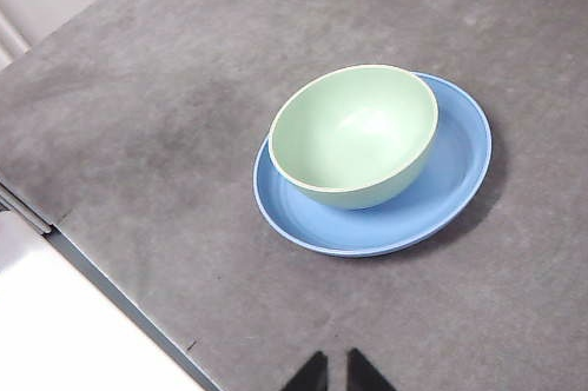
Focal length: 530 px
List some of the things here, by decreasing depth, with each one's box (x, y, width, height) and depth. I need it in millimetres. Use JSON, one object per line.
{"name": "light green bowl", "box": [269, 65, 169, 143], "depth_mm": 463}
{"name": "blue plate", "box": [253, 73, 238, 184], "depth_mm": 435}

